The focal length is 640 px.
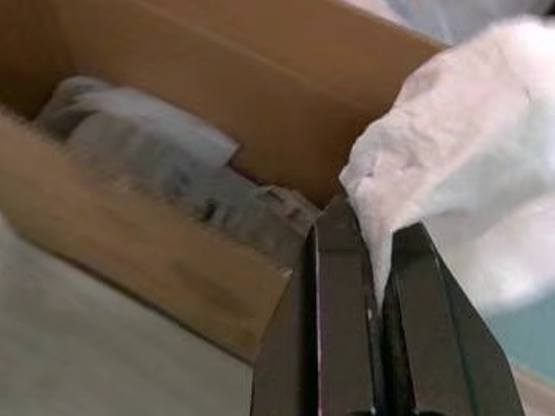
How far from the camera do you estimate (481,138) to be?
0.298 feet

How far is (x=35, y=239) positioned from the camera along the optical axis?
76.1 centimetres

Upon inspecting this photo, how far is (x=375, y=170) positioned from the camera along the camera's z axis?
99 mm

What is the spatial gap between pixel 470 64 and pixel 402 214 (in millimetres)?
32

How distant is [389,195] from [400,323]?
2.2 cm

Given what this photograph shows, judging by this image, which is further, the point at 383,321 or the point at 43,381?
the point at 43,381

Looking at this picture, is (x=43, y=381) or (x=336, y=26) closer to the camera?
(x=336, y=26)

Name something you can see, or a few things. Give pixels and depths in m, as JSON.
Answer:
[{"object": "crumpled white tissue", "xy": [535, 166], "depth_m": 0.094}]

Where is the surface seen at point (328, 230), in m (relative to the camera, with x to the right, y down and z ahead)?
(0.007, 0.003, 0.088)

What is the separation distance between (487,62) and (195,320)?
0.623m

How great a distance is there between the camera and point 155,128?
68.7cm

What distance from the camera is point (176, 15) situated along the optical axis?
535 millimetres

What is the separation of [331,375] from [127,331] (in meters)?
0.725

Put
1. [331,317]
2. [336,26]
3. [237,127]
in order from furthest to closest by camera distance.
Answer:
[237,127] > [336,26] > [331,317]

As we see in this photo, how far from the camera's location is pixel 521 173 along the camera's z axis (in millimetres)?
94

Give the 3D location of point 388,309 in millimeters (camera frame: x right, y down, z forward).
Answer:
(14, 12, 80)

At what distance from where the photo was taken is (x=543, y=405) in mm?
756

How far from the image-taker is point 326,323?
0.075 metres
